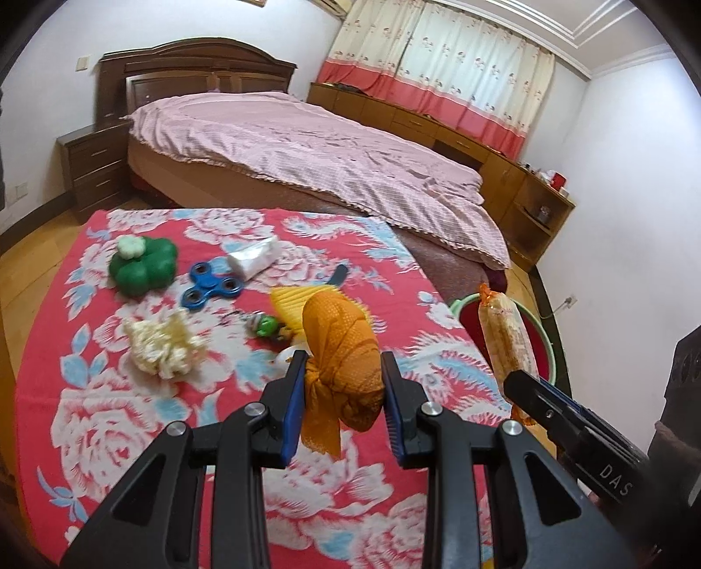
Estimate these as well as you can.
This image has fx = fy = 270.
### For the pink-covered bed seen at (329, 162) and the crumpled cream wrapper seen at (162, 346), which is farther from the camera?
pink-covered bed

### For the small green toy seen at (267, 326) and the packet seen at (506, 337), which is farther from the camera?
small green toy

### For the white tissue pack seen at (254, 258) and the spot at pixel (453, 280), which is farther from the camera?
spot at pixel (453, 280)

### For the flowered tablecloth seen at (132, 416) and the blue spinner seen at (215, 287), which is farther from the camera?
blue spinner

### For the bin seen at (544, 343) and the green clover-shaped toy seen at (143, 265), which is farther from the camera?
bin

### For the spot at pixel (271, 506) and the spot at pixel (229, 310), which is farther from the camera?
spot at pixel (229, 310)

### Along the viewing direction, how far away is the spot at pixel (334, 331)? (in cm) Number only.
10.3

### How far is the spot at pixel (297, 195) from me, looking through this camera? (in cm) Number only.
80.4

